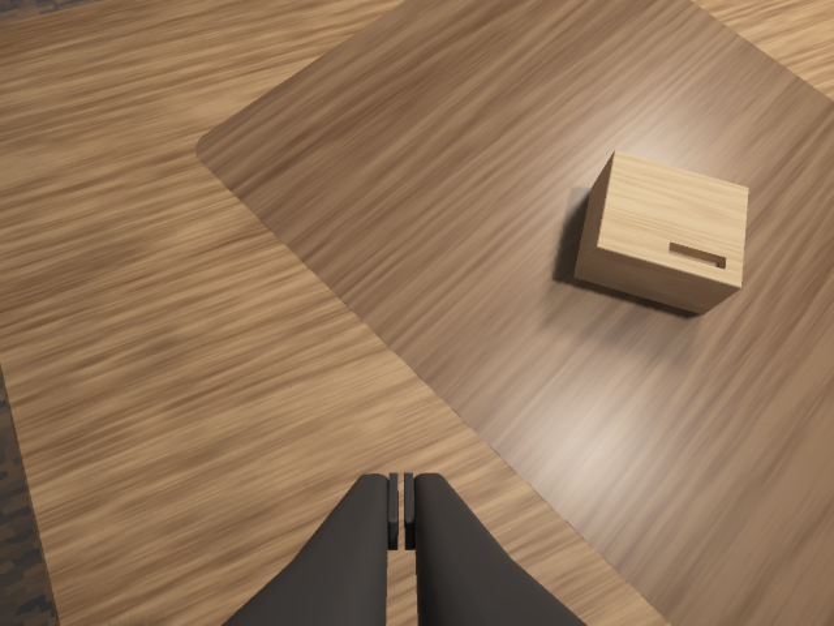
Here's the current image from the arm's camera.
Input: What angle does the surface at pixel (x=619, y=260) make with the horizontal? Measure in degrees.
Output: 89
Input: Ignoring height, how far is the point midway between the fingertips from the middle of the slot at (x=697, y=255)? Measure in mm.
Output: 196
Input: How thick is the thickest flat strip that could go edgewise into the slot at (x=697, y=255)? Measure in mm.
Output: 7
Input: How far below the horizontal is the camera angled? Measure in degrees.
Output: 68
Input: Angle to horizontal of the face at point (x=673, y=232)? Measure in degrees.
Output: 0
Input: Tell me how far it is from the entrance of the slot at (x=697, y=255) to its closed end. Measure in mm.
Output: 6
